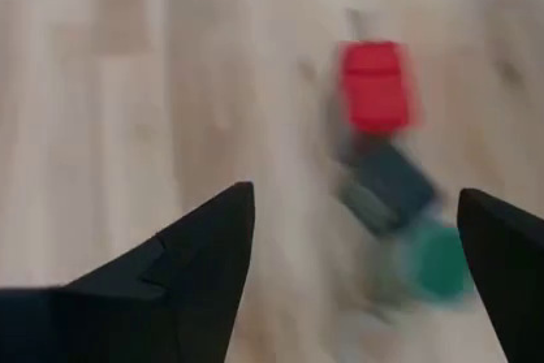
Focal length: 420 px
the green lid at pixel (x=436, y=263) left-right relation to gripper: Right.
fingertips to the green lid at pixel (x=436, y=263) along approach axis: 0.085 metres.
